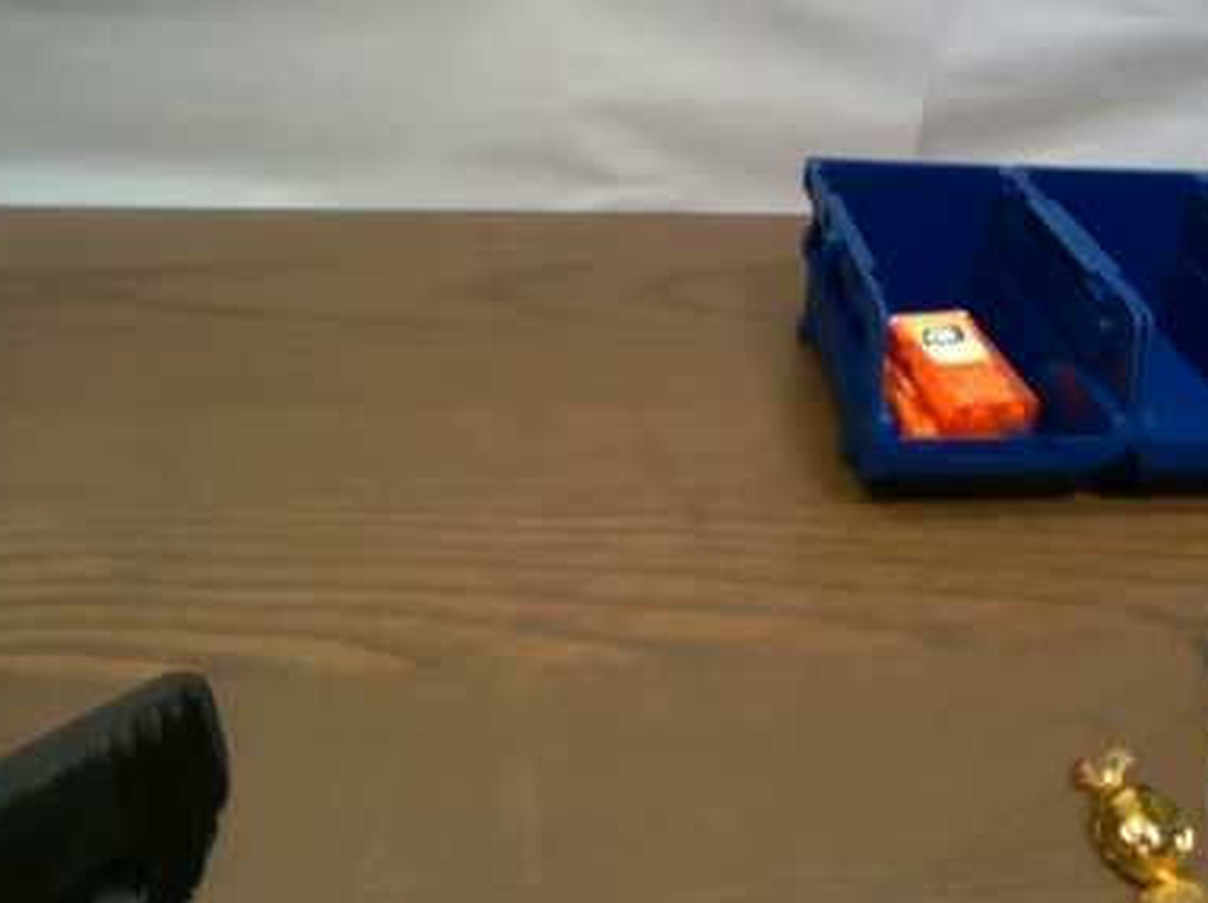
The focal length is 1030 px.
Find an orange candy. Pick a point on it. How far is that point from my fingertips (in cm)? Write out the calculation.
Where the fingertips would meet: at (700, 747), depth ~ 9.6 cm
Orange candy: at (962, 384), depth ~ 39.0 cm
Ahead = object depth - fingertip depth = 39.0 - 9.6 = 29.4 cm
Right of the fingertips ~ 10.0 cm
Down from the fingertips ~ -2.9 cm
Distance = sqrt(ahead**2 + right**2 + down**2) = sqrt(29.4**2 + 10.0**2 + (-2.9)**2) = 31.2 cm
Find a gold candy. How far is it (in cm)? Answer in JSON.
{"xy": [1139, 822], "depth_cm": 27.5}
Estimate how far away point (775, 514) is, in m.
0.39
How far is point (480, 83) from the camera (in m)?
0.57
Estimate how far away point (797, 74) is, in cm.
58.5
